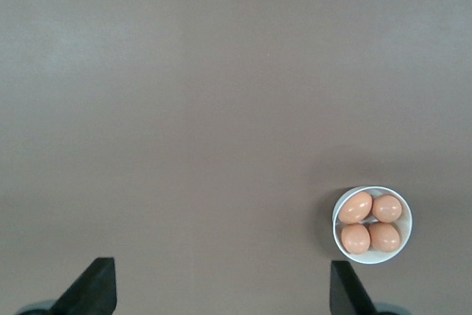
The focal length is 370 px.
Input: Of the two objects the white bowl at (373, 256) and the smooth orange-brown egg at (356, 208), which is shorter lengthwise in real life?
Output: the smooth orange-brown egg
Input: The smooth orange-brown egg at (356, 208) won't move. To reach it, does the white bowl at (373, 256) go up or down in the image?
Output: up
Input: Keeping the camera still, which direction would the smooth orange-brown egg at (356, 208) have to move to be centred left-to-right in the image? Answer left or right.
Output: left
